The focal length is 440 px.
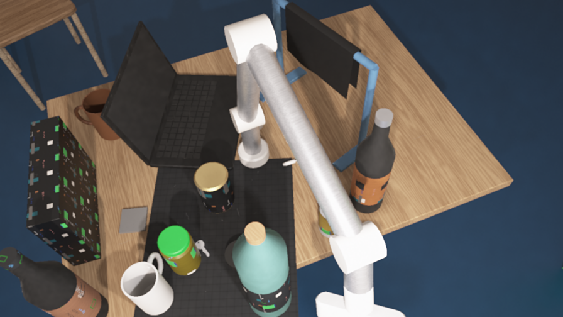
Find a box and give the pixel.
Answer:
(62, 193)

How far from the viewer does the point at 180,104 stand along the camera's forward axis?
1.183 metres

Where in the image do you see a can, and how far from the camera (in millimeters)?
[214,187], 917 millimeters

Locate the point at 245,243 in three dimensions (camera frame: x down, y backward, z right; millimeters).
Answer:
(127, -658, -54)

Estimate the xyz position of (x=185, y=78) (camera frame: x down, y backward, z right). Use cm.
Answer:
(-22.6, -123.9, -27.4)

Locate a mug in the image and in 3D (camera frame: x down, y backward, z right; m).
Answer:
(144, 282), at (0.254, -0.892, -0.281)

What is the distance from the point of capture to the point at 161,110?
3.782 ft

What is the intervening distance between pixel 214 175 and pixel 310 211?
0.768 feet

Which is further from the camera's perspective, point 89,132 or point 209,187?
point 89,132

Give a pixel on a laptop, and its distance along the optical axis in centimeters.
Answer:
(171, 110), 117.5 centimeters

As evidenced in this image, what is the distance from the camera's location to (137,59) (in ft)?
3.513

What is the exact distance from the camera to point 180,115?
116.2cm

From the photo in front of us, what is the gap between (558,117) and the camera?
7.193 ft

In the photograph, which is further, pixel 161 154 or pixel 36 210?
pixel 161 154

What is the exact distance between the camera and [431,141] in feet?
3.581

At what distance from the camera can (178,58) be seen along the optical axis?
257.8cm

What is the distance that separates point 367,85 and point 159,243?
51.9 centimetres

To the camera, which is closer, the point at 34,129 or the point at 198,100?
the point at 34,129

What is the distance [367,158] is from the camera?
83.0 centimetres

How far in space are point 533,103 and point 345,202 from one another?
2.064 metres

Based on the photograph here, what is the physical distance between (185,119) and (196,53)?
1548mm
